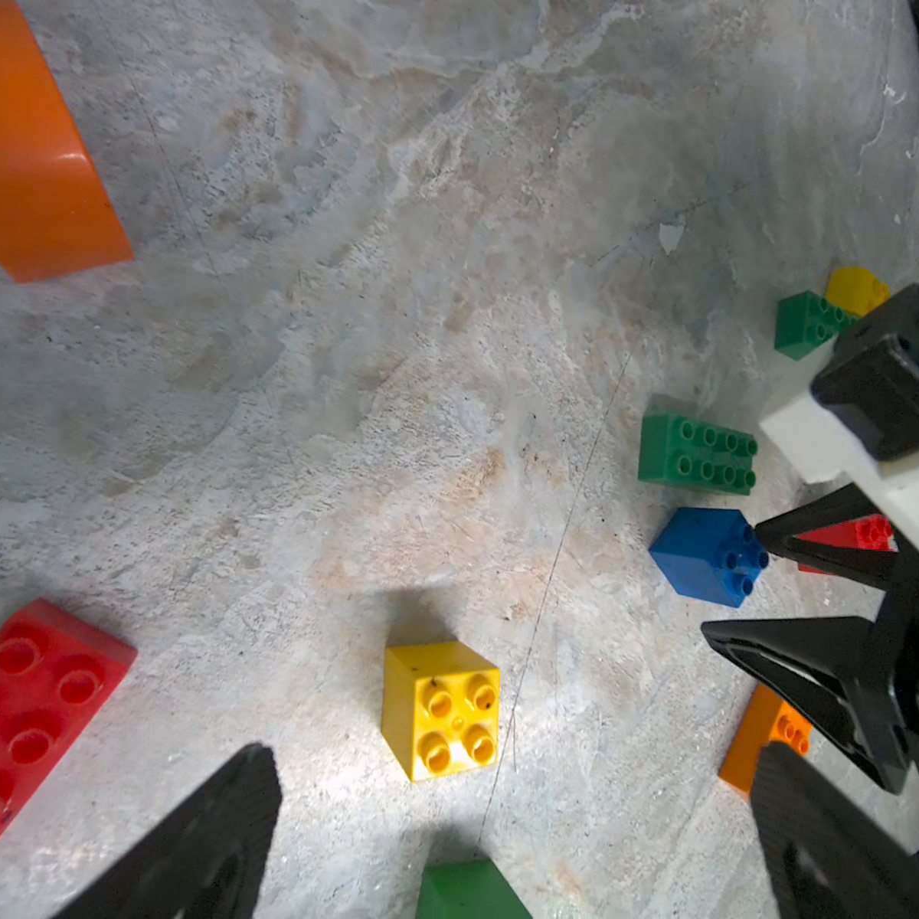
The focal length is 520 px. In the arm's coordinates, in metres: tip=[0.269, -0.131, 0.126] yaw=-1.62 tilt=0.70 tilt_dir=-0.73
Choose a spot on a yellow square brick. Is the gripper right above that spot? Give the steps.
Yellow square brick: pixel (439, 713)
Spot straight below the gripper: (369, 624)
Gap right in the image ≈ 0.013 m
Gap up in the image ≈ -0.020 m
Image right, in the arm's axes = (cos(yaw), sin(yaw)) = (cos(-1.62), sin(-1.62)) = (-0.049, -0.999)
Image up, in the arm's axes = (-sin(yaw), cos(yaw)) = (0.999, -0.049)
Move = gap right × image right + gap up × image up = 0.013 × (-0.049, -0.999) + (-0.020) × (0.999, -0.049) = (-0.021, -0.012) m
Goal = tip + move = (0.269, -0.131) + (-0.021, -0.012) = (0.248, -0.143) m
Length of the move = √((-0.021)² + (-0.012)²) = 0.024 m
Lined up (within 0.02 m)? 0.024 ≥ 0.02, so no
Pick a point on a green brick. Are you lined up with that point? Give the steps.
Green brick: pixel (694, 454)
Spot straight below the gripper: (369, 624)
Gap right in the image ≈ 0.157 m
Gap up in the image ≈ 0.066 m
Image right, in the arm's axes = (cos(yaw), sin(yaw)) = (cos(-1.62), sin(-1.62)) = (-0.049, -0.999)
Image up, in the arm's axes = (-sin(yaw), cos(yaw)) = (0.999, -0.049)
Move = gap right × image right + gap up × image up = 0.157 × (-0.049, -0.999) + 0.066 × (0.999, -0.049) = (0.058, -0.160) m
Goal = tip + move = (0.269, -0.131) + (0.058, -0.160) = (0.327, -0.291) m
Length of the move = √(0.058² + (-0.160)²) = 0.170 m
Lined up (within 0.02 m)? 0.170 ≥ 0.02, so no
